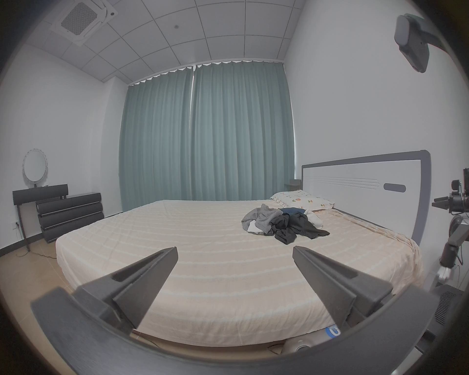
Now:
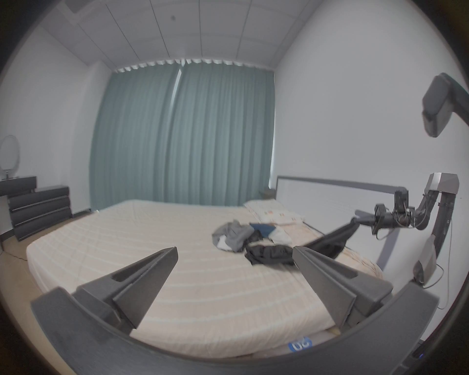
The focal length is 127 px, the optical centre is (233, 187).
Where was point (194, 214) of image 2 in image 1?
[222, 207]
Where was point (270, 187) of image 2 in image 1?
[296, 178]
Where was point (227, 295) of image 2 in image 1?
[260, 271]
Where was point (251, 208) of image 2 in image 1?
[278, 199]
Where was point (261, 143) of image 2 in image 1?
[282, 134]
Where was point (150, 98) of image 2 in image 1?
[170, 106]
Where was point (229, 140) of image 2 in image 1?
[250, 135]
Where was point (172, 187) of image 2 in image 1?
[199, 186]
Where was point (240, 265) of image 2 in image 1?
[271, 245]
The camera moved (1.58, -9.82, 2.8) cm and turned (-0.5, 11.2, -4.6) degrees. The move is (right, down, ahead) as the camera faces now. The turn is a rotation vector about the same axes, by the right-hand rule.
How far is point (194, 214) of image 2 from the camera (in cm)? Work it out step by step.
Match in image 1: (222, 207)
Lens distortion: small
Corrected for the turn = (222, 207) rotated by (0.5, -11.2, 4.6) degrees = (195, 205)
Disparity in y = 205 - 214 = -9 px, too small to triangulate
Estimated depth ~ 125.3 cm
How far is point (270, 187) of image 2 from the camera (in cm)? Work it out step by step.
Match in image 1: (296, 178)
Lens distortion: small
Corrected for the turn = (296, 178) rotated by (0.5, -11.2, 4.6) degrees = (268, 181)
Disparity in y = 181 - 187 = -6 px, too small to triangulate
Estimated depth ~ 199.5 cm
